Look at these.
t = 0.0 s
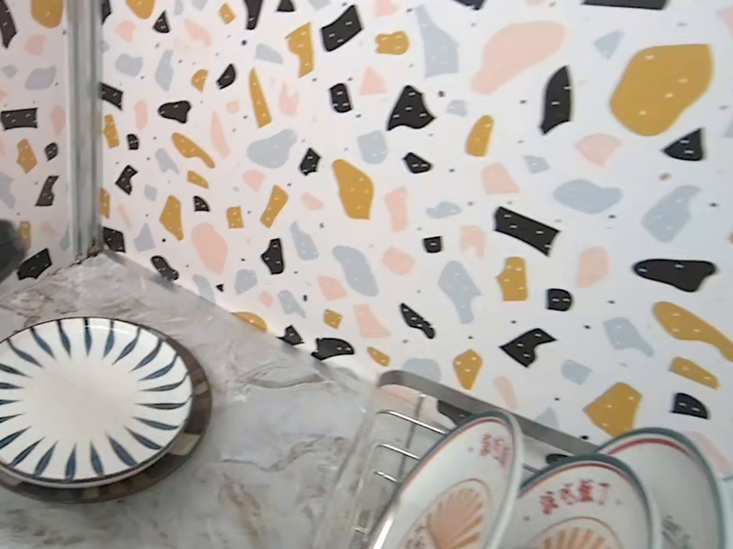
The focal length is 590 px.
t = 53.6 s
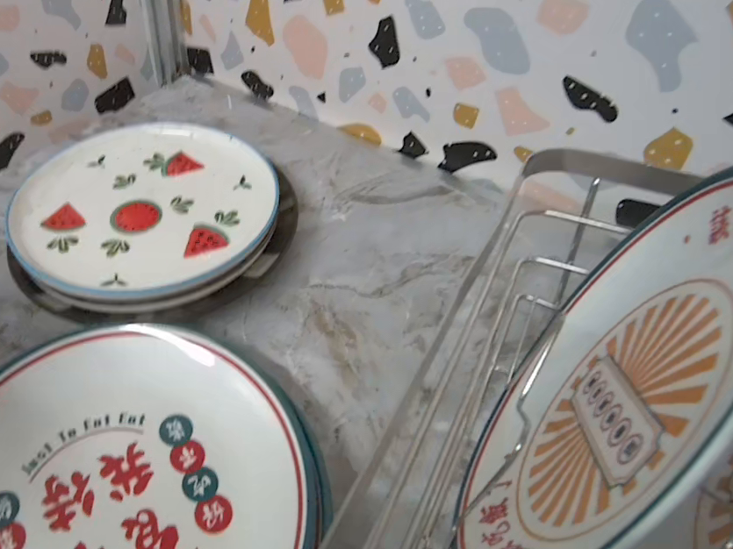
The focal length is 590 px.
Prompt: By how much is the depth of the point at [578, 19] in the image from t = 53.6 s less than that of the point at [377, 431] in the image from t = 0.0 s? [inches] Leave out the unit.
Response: 5.6

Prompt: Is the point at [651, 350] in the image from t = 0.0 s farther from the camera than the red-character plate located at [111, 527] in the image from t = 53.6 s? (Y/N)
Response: Y

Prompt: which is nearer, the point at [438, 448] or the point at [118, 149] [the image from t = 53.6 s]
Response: point at [438, 448]

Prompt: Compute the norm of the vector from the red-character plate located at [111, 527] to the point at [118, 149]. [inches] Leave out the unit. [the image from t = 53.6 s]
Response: 12.4

